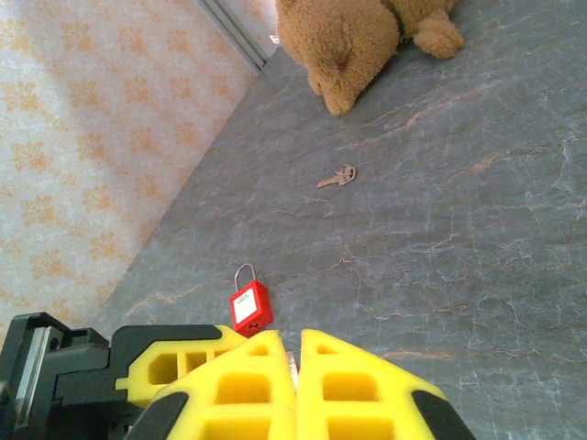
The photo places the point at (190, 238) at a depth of 56 cm.
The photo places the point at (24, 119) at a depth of 58 cm.
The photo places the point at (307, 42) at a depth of 43 cm.
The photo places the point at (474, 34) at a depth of 42 cm.
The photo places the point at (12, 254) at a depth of 59 cm.
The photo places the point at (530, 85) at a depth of 33 cm.
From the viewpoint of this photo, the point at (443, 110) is 38 cm away.
